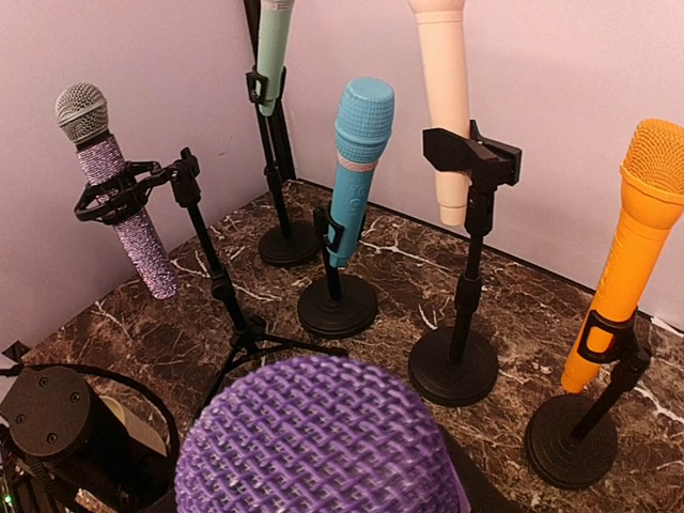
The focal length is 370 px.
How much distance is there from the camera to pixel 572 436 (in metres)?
0.293

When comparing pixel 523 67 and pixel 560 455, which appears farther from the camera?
pixel 523 67

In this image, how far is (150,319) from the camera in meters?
0.538

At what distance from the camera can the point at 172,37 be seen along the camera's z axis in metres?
0.562

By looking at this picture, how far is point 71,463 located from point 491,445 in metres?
0.369

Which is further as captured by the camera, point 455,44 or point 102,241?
point 102,241

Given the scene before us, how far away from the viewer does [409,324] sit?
47.3 cm

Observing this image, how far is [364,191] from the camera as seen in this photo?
32.2cm

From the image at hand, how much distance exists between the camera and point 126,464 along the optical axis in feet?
0.578

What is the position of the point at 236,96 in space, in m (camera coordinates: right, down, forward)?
(-0.205, -0.345, 0.720)

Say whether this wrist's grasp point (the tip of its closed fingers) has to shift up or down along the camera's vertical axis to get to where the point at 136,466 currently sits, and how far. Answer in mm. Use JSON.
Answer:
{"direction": "down", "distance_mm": 84}

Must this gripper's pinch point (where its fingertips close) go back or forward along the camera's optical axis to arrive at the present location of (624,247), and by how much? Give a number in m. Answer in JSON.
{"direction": "forward", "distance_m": 0.080}

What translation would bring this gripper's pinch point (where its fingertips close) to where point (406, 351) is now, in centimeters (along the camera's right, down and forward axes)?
(9.3, 6.5, 34.7)

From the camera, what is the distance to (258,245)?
2.069 ft

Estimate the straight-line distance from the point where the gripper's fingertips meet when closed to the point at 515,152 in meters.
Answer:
0.221

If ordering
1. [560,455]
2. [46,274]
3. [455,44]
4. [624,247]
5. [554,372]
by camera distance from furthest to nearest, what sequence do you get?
[46,274] → [554,372] → [560,455] → [455,44] → [624,247]

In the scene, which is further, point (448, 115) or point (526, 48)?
point (526, 48)

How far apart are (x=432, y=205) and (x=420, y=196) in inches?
1.10

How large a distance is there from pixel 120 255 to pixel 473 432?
682mm

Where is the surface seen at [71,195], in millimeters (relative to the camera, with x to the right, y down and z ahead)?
(-468, -111, 537)

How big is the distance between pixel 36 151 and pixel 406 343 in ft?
2.158

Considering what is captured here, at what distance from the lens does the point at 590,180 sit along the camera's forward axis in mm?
410

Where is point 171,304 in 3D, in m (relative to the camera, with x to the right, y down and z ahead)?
(-0.263, 0.077, 0.560)

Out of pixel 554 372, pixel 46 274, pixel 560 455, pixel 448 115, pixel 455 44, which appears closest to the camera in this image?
pixel 455 44

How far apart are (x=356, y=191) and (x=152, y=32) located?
0.540 m

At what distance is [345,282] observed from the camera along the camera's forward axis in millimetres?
528

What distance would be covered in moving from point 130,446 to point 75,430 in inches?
2.32
